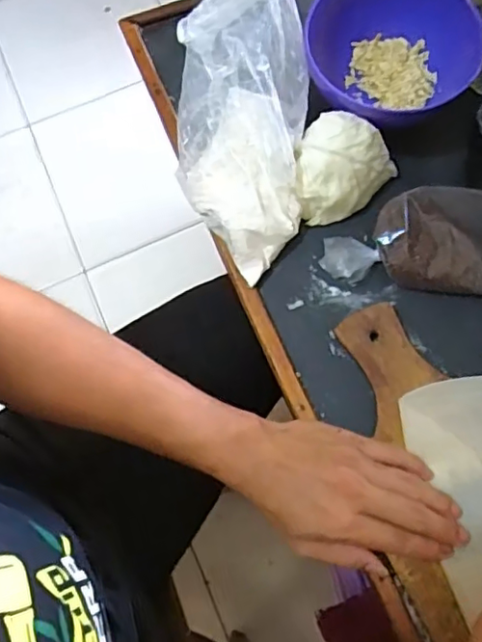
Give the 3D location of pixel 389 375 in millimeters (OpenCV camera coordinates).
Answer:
(119, 43, 479)

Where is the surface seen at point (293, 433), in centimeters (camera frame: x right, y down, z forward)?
(4.0, 8.5, 45.9)

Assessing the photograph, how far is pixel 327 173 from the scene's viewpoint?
0.49 metres

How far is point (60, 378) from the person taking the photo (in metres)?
0.39

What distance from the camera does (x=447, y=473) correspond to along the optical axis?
1.487 ft

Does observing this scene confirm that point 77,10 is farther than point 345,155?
Yes

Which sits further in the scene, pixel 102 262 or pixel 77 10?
pixel 77 10

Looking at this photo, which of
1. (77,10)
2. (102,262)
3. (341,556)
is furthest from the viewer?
(77,10)

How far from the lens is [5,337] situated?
1.207 feet

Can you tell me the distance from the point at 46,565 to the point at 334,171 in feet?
1.15

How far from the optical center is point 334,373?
497 millimetres

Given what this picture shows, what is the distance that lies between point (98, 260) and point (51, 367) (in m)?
0.86

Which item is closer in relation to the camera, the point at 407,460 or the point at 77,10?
the point at 407,460

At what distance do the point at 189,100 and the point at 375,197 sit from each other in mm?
192

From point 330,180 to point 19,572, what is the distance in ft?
1.17

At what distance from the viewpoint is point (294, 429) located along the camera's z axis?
0.46 metres

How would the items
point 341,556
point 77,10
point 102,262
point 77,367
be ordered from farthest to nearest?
point 77,10
point 102,262
point 341,556
point 77,367

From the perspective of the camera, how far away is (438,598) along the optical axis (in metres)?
0.44

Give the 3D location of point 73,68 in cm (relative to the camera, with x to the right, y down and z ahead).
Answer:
(-39.8, -59.9, 137.7)

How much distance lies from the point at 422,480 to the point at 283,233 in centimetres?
22.2

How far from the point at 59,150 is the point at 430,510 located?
1160mm

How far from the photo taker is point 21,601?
0.30m

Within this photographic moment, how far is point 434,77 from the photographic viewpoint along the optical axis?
0.54 metres
